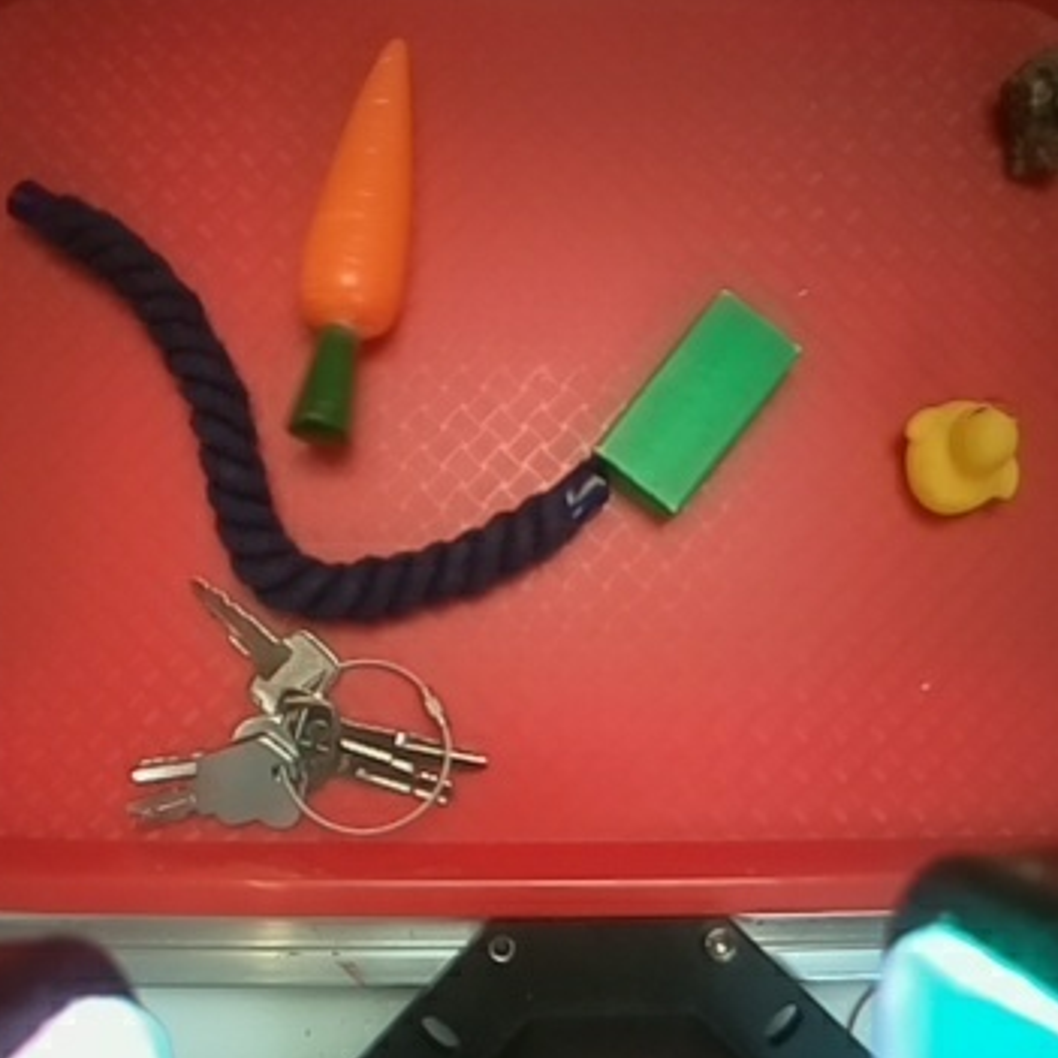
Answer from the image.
How wide is the green block from the gripper's point of view? No need to be exact.
3 cm
The tray — depth?
A: 6 cm
B: 13 cm
C: 27 cm
C
What's the range from the camera to the green block?
A: 15 cm
B: 28 cm
B
